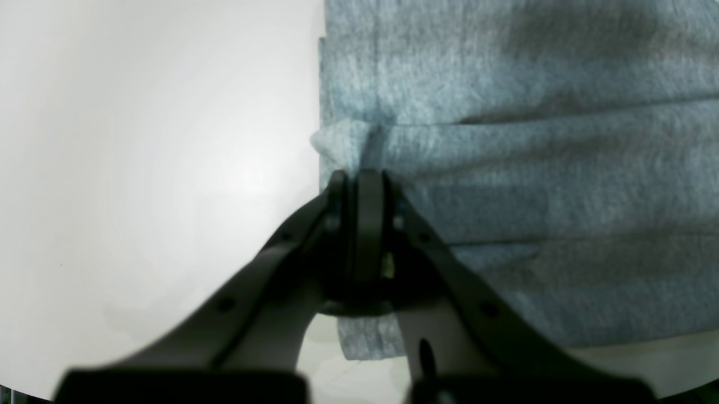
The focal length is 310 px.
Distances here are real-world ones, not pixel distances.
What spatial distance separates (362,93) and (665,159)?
0.141 meters

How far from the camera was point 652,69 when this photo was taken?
134 mm

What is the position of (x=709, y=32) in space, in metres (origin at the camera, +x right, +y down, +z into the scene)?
(0.147, -0.074, 0.126)

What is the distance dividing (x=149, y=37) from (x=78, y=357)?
0.643 feet

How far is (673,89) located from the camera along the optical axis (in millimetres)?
134

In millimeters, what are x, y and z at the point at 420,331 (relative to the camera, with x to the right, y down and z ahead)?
(15, 35, 84)

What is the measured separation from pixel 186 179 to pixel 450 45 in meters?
0.146

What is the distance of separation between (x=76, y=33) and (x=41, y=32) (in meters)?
0.019

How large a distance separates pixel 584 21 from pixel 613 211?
0.279ft

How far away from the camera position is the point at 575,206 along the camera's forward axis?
0.459 ft

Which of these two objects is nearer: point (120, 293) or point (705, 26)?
point (705, 26)

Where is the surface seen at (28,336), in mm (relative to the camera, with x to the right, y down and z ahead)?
(-211, 82, 186)

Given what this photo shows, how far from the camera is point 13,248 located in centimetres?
17.3

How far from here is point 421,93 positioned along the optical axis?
0.134m

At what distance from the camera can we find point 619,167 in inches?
5.47

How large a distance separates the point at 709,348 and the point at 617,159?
124 mm

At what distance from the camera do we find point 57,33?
0.489ft

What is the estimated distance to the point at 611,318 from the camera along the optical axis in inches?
5.90

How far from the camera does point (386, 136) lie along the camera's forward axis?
0.136 metres
